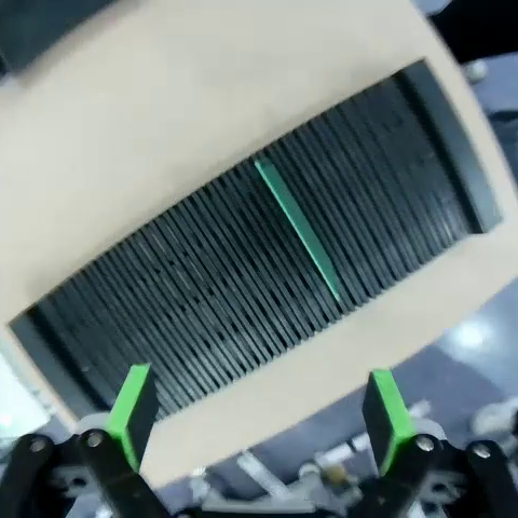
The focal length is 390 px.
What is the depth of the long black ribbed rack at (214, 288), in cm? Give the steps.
True span ≈ 17.4 cm
Opposite edges: (210, 182), (306, 339)
Apparent span = √((306 − 210)² + (339 − 182)²) = 184 px
Distance from the camera = focal length × true span / apparent span = 390 × 17.4 / 184 = 36.9 cm
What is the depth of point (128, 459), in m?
0.096
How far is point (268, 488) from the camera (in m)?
1.366
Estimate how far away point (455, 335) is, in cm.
138.0
